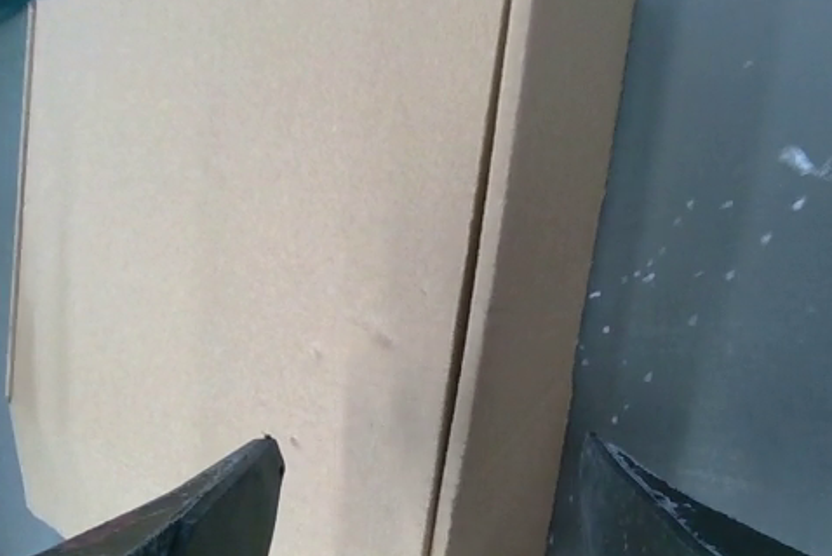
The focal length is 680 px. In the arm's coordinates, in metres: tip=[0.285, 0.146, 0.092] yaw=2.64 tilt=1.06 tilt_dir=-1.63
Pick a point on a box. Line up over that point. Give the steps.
Box: pixel (317, 154)
Where the gripper would land: (486, 445)
Gap right in the image ≈ -0.051 m
Gap up in the image ≈ 0.079 m
Image right, in the arm's axes = (cos(yaw), sin(yaw)) = (cos(2.64), sin(2.64)) = (-0.877, 0.481)
Image up, in the arm's axes = (-sin(yaw), cos(yaw)) = (-0.481, -0.877)
Move = gap right * image right + gap up * image up = -0.051 * (-0.877, 0.481) + 0.079 * (-0.481, -0.877) = (0.007, -0.094) m
Target = tip + move = (0.285, 0.146) + (0.007, -0.094) = (0.292, 0.052) m
Distance to move = sqrt(0.007^2 + (-0.094)^2) = 0.094 m
Lined up before the move (within 0.02 m)? 0.094 >= 0.02, so no
